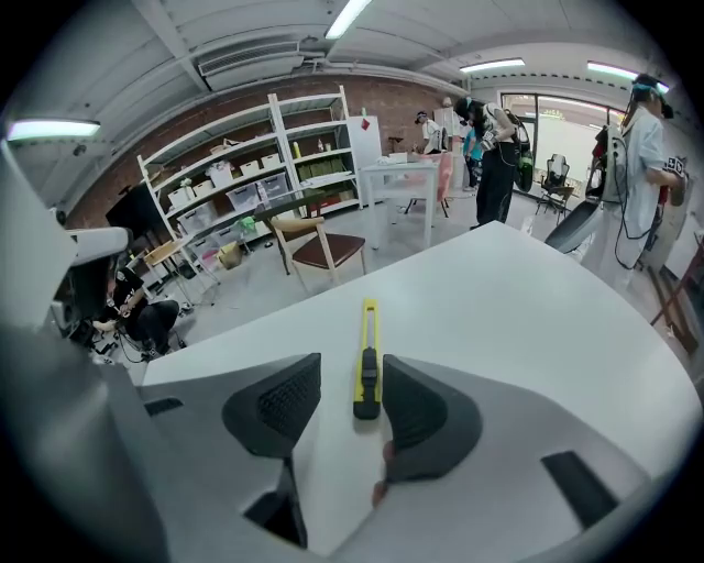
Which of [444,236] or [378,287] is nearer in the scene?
[378,287]

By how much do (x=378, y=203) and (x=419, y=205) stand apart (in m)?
0.72

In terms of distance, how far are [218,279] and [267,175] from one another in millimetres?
1617

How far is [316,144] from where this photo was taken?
7.485 ft

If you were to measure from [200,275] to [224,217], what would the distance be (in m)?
0.97

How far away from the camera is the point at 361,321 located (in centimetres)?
14.7

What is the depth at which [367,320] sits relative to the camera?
0.14 m

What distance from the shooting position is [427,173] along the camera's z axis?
40.16 inches

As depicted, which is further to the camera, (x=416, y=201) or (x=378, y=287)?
(x=416, y=201)

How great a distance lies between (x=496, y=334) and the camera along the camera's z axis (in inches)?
4.35

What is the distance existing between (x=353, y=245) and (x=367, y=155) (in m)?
2.24

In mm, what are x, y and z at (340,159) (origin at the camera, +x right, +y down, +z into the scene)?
(-230, -1924, 2332)

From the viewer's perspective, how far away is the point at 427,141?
2195mm

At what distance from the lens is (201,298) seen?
5.001ft

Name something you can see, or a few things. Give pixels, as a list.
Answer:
- utility knife (365,368)

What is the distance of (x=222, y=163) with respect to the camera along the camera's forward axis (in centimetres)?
155.2

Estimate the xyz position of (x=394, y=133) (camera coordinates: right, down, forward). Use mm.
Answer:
(799, -2945, 2667)
